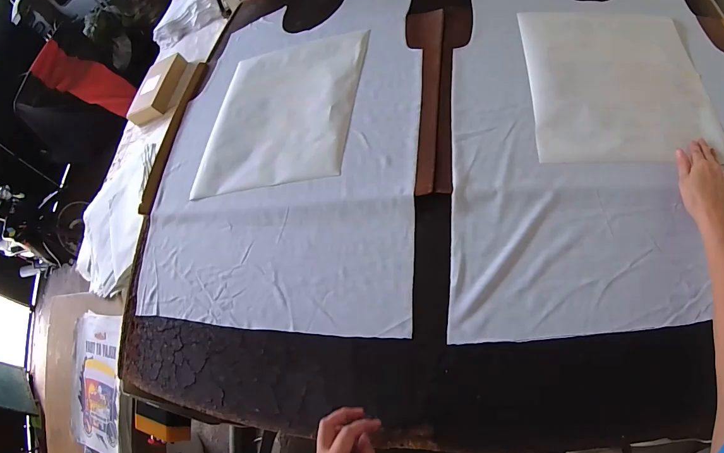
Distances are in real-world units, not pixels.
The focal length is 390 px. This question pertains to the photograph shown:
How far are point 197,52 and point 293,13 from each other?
772mm

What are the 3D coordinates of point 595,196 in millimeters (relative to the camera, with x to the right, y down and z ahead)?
(306, -43, 448)

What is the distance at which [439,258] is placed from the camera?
1.623 ft

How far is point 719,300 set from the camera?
0.280 meters

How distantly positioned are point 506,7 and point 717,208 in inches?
21.02

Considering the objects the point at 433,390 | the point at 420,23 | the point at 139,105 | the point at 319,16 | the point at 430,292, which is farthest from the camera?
the point at 139,105

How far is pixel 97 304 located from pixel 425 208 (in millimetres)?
1090

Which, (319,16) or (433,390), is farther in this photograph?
(319,16)

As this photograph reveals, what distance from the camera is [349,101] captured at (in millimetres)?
648

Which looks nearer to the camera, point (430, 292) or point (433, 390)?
point (433, 390)

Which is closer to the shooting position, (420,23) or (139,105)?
(420,23)

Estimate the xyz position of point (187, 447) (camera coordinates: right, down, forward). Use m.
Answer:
(-0.870, 0.978, 1.462)

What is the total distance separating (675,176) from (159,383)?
888 mm

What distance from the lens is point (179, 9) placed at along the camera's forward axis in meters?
1.528

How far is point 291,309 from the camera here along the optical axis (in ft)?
1.769

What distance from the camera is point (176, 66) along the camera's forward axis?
1.340m

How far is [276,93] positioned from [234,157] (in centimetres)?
14.7

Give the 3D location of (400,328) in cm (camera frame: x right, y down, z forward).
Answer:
(4.7, 12.8, 47.8)

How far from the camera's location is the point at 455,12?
0.658 metres

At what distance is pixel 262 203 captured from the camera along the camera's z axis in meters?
0.624

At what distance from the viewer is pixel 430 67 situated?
620 mm

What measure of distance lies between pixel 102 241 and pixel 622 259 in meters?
1.350

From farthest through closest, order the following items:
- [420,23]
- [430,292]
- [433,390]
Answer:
[420,23] > [430,292] > [433,390]
